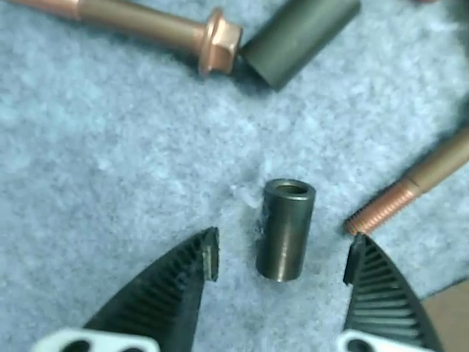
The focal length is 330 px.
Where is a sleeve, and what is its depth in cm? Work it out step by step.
Pixel: (286, 229)
Opposite edges: (275, 280), (291, 179)
Apparent size = √((291 − 275)² + (280 − 179)²) = 102 px
Actual size ≈ 3.7 cm
Distance = focal length × actual size / apparent size = 330 × 3.7 / 102 = 12.0 cm
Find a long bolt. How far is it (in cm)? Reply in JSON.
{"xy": [140, 22], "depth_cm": 9.7}
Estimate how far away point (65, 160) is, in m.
0.118
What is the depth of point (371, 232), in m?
0.130
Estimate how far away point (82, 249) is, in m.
0.129
